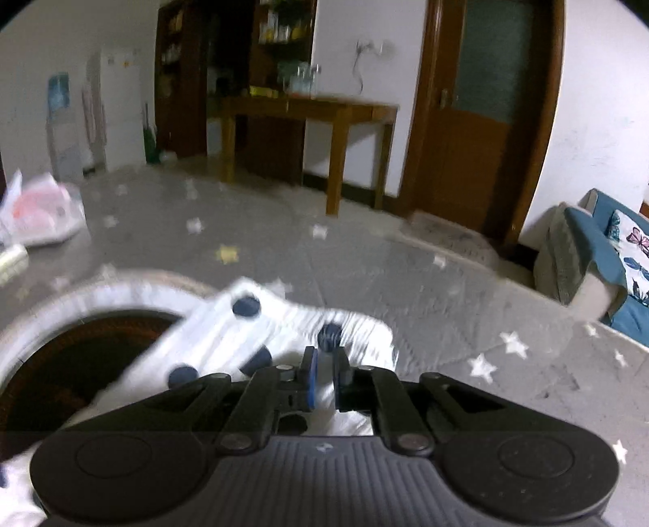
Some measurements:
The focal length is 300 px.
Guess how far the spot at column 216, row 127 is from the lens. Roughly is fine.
About 3.2 m
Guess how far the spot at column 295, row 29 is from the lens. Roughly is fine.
About 1.8 m
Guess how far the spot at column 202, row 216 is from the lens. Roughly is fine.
About 0.3 m
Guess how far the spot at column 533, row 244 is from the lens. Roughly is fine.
About 1.6 m
